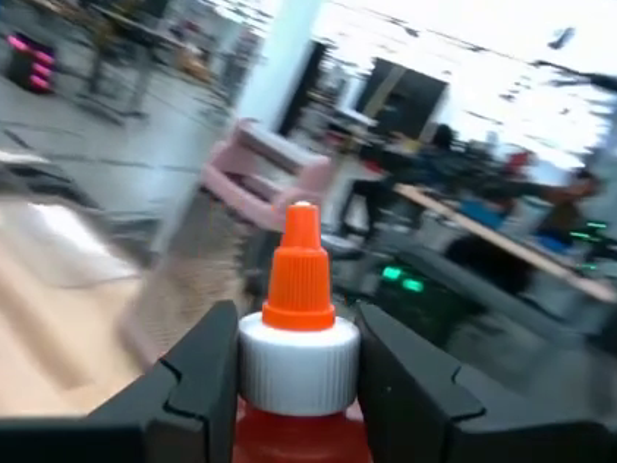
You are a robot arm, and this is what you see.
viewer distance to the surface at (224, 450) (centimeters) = 7
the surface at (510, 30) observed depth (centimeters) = 460
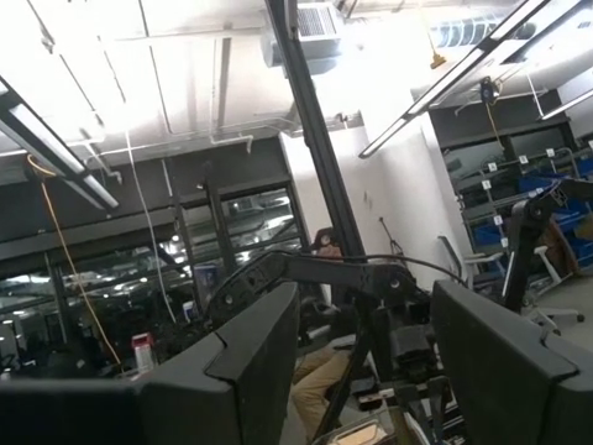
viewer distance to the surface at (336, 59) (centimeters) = 316
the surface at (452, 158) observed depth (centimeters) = 499
